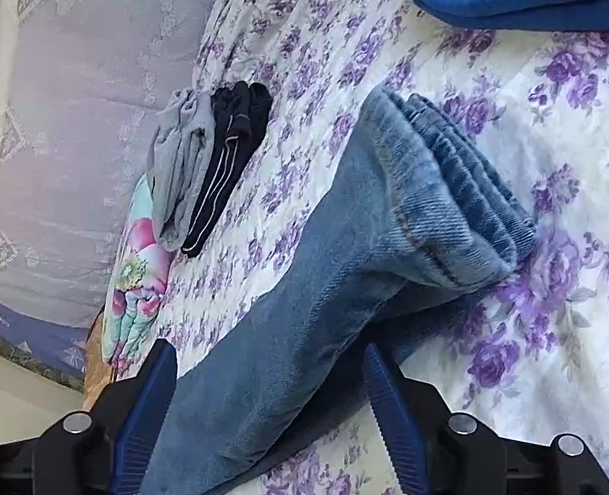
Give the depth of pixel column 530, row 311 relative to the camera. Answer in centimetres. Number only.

11.8

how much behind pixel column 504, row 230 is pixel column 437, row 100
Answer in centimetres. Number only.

8.7

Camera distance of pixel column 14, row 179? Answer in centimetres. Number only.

97.2

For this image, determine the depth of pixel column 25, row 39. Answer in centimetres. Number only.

72.3

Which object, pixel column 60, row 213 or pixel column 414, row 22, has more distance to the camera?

pixel column 60, row 213

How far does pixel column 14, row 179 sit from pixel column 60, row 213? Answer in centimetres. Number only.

19.8

